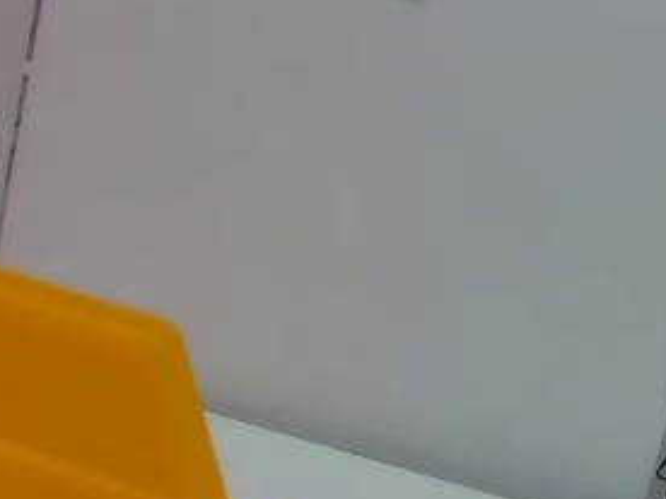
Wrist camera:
(1) At what distance from the camera does the point at (90,25) appear in inches?
Solution: 34.0 inches
(2) From this vantage point, how far off is the point at (68,54) in inches?
Solution: 34.2 inches
(3) depth check: the point at (483,201) vs the point at (104,331), which is farther
Solution: The point at (483,201)
(4) How far away from the viewer does the point at (213,261) sit in inches?
Solution: 34.0 inches
